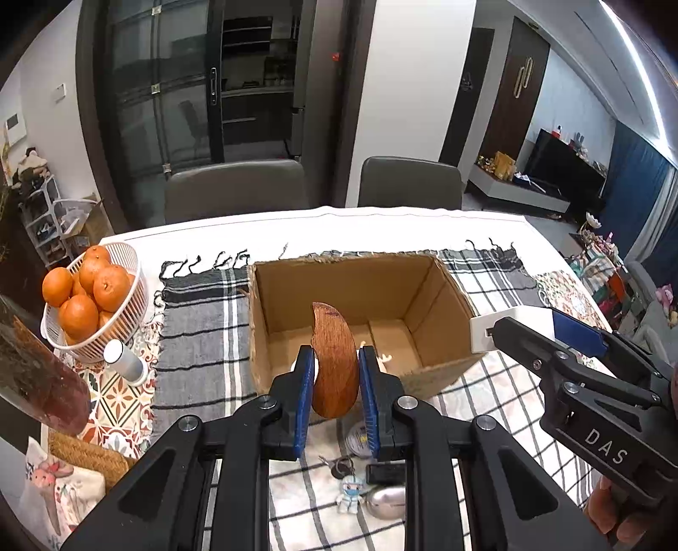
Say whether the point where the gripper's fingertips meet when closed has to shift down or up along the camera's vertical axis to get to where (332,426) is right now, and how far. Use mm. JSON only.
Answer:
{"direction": "down", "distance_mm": 146}

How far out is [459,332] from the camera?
0.284 meters

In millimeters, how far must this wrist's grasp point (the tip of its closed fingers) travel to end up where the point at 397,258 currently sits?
207

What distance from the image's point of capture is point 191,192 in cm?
54.1

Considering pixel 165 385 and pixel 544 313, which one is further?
pixel 165 385

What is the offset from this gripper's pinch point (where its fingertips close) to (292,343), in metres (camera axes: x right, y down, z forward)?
(-0.064, 0.046, 0.240)

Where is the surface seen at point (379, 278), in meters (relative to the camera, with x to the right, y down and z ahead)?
(0.056, -0.013, 0.331)

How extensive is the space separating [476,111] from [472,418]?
3106 millimetres

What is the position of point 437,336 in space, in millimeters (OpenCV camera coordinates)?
(138, 66, 333)

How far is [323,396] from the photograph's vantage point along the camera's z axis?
10.9 cm

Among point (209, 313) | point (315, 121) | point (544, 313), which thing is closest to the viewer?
point (544, 313)

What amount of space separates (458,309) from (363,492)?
0.257 m

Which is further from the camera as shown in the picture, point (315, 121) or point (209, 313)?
point (315, 121)

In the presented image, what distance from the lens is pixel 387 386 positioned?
87 millimetres

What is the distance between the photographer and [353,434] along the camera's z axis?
28.6 centimetres

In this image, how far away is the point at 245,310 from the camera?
1.348 feet

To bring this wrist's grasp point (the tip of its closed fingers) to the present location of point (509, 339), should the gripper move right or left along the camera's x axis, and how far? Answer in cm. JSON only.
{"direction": "right", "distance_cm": 9.1}

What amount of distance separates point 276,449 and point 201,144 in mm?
1569

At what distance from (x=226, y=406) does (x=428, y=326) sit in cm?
30.4

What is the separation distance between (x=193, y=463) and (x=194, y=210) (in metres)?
0.650

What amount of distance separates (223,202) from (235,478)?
64.4 cm

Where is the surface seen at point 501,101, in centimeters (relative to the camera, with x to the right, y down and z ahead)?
(169.5, -191.2, 173.0)

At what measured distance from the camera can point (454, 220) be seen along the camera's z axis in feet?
2.267

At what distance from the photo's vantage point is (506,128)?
6.524 feet

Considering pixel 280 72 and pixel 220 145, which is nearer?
pixel 220 145

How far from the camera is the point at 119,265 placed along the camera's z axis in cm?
40.0

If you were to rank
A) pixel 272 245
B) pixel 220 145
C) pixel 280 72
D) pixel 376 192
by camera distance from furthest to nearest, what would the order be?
pixel 280 72 → pixel 220 145 → pixel 376 192 → pixel 272 245
